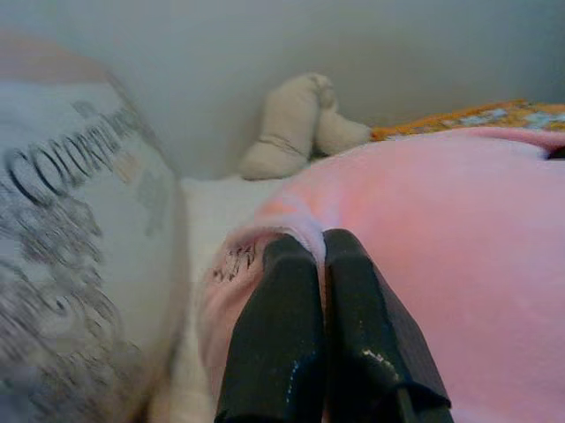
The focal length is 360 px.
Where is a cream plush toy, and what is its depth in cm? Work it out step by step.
Location: (285, 143)
Edge pixels: (277, 88), (308, 158)
Span in the image = √((308 - 277)² + (158 - 88)²) = 77 px
Real span ≈ 23.4 cm
Depth = focal length × real span / span in the image = 360 × 23.4 / 77 = 109.4 cm
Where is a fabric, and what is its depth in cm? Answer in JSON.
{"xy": [455, 211], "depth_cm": 11.6}
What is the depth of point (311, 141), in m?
1.097
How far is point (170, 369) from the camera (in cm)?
39.8
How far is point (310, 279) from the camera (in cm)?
7.0
